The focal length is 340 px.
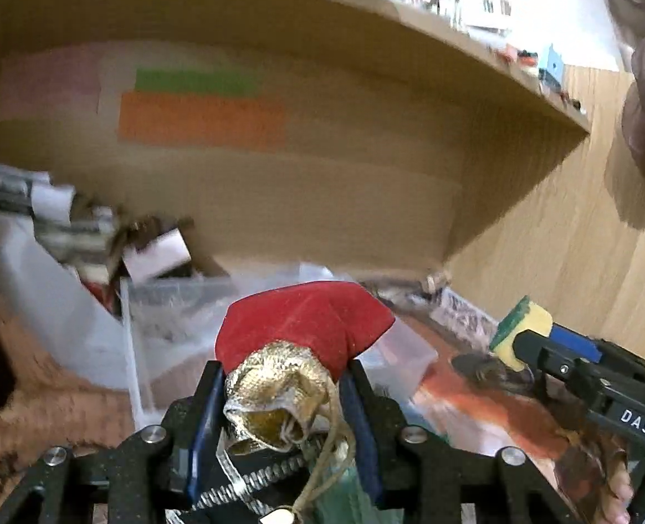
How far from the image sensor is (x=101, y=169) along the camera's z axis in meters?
0.337

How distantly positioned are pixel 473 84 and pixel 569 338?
0.279m

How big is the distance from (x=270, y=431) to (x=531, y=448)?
332mm

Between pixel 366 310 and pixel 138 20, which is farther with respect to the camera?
pixel 138 20

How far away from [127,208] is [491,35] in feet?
1.535

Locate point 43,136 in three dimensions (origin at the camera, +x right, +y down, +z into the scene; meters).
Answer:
(-0.326, -0.161, 0.286)

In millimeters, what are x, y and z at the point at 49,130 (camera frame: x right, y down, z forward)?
(-318, -167, 286)

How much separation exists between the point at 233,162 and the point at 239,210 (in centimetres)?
6.4

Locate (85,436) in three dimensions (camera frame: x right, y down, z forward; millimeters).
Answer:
(-185, 137, 194)

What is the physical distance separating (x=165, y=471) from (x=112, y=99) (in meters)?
0.404

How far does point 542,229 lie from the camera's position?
15.78 inches

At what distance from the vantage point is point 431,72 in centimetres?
32.6

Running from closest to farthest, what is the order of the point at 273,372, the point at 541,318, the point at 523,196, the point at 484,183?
the point at 273,372
the point at 541,318
the point at 523,196
the point at 484,183

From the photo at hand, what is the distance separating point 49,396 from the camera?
0.688ft

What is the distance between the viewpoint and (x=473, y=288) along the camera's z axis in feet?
1.716

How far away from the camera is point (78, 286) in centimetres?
26.5

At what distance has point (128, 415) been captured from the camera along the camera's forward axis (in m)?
0.231

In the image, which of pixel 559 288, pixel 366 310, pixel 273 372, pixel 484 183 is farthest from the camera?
pixel 484 183

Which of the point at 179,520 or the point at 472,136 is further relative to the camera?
the point at 472,136

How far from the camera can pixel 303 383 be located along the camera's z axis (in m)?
0.093

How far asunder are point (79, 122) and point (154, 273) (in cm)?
21.0

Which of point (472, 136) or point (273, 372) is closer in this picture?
point (273, 372)

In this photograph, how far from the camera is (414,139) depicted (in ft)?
1.565
